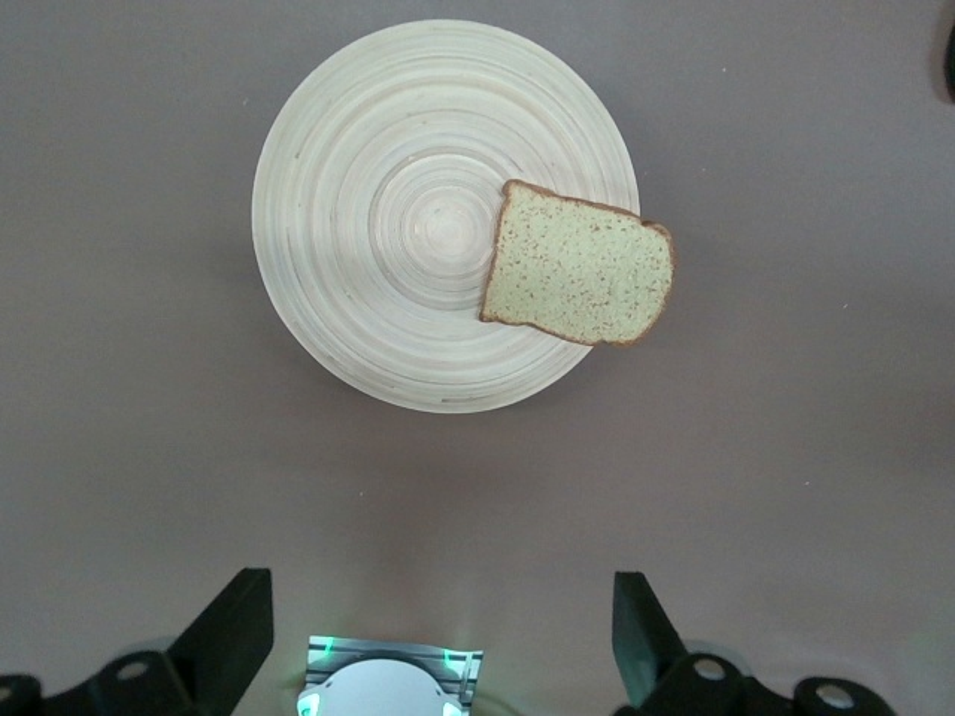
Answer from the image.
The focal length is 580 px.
Is the plate at x=393, y=149 positioned less than 900 mm from the arm's fingertips? Reply YES or NO.
YES
What is the vertical displacement of the bread at x=582, y=269 from the gripper axis in the gripper's frame? [millimetres] Roughly is fine.
Should be 111 mm up.
How deep is the bread at x=582, y=269 relative to the fingertips, in the gripper's pointing direction? [millimetres] Roughly is fine.
Approximately 301 mm.
I'm aiming for the bread at x=582, y=269: left or right from here?
Should be right.
